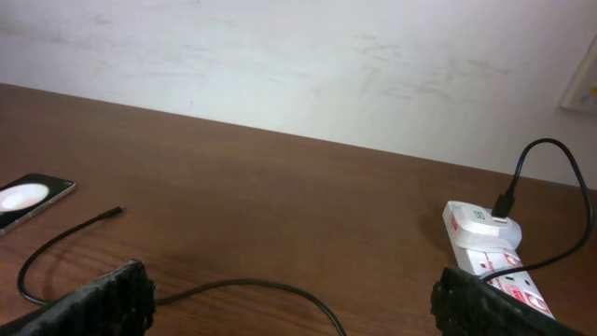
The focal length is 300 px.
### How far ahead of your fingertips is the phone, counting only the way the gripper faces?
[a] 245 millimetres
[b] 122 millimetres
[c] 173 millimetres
[a] 245 millimetres

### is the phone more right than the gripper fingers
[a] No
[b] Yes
[a] No

